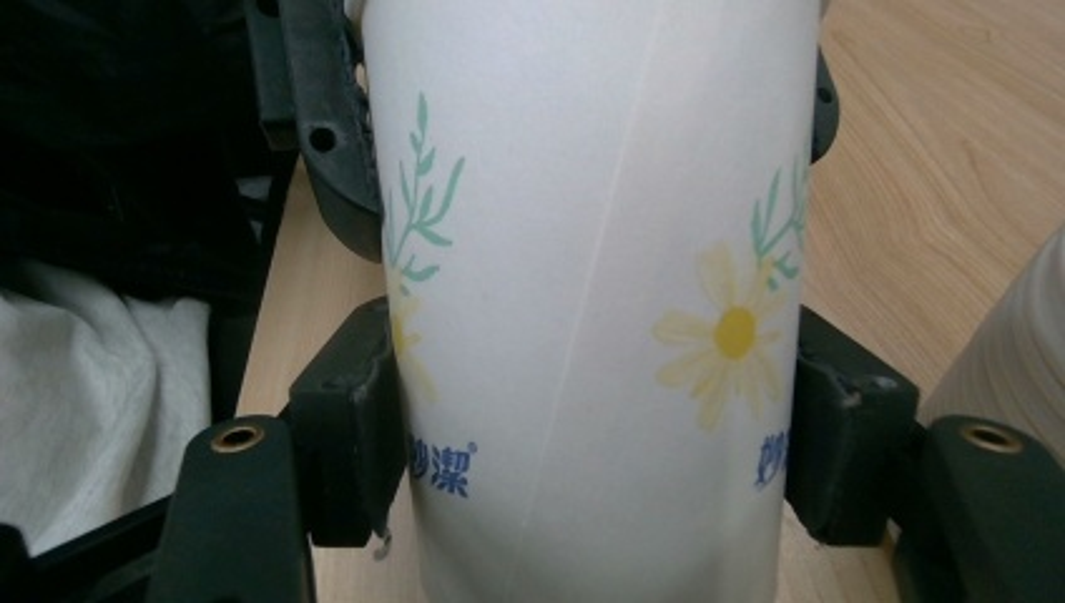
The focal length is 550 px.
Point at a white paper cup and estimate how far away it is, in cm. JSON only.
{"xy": [594, 124], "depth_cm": 5.6}
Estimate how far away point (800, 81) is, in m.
0.06
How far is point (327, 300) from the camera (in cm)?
27.4
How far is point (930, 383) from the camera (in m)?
0.19
